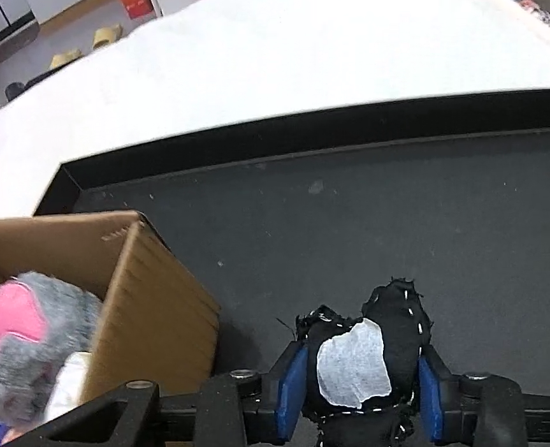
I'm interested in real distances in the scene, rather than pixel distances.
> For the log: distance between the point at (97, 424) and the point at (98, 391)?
6.9 cm.
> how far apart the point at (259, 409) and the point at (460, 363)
13.8 cm.
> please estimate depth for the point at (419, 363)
11.6 cm.
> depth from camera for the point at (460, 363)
19.7 cm.
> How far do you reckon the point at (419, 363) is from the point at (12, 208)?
42.7 cm.
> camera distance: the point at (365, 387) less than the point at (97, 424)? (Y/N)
N.
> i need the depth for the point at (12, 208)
41.7 cm.
